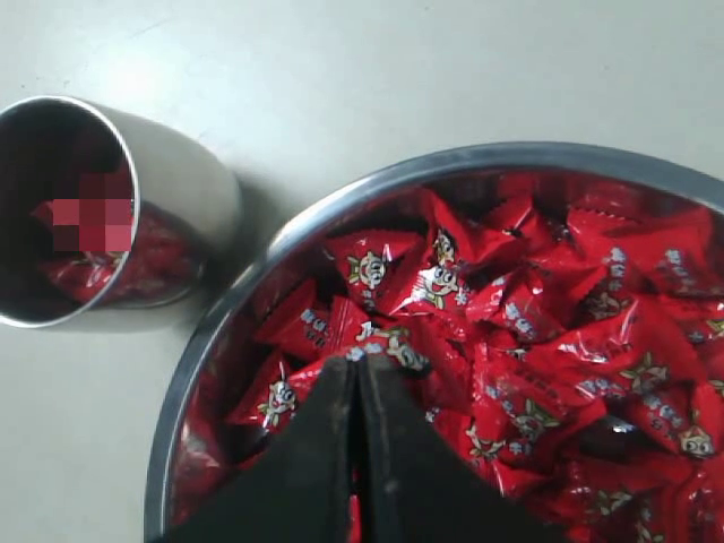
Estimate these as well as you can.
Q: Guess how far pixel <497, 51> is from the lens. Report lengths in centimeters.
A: 20 centimeters.
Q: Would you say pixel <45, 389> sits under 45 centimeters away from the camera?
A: Yes.
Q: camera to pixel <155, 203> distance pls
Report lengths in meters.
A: 0.16 meters.
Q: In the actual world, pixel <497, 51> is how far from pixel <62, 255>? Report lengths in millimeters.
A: 168 millimeters.
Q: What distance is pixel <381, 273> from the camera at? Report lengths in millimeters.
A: 187 millimeters.
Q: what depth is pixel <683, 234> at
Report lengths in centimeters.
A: 15 centimeters.
